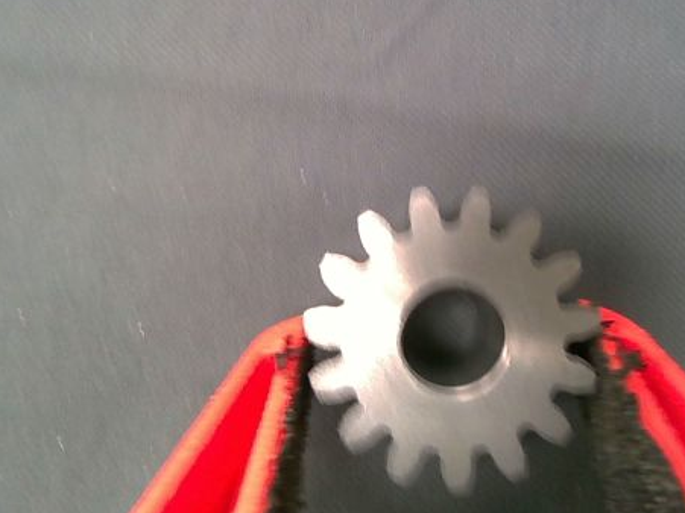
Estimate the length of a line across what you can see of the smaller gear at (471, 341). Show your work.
Real span ~ 3.6 cm
Edges: (310, 341), (574, 341)
Span in the image = 574 - 310 = 264 px
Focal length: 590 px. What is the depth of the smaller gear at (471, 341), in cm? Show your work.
Distance from the camera = focal length * real span / span in the image = 590 * 3.6 / 264 = 8.0 cm
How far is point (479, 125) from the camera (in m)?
0.11
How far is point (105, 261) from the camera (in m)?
0.11
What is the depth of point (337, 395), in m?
0.08
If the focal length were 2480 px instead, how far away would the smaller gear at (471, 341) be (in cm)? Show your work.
Distance from the camera = focal length * real span / span in the image = 2480 * 3.6 / 264 = 33.8 cm
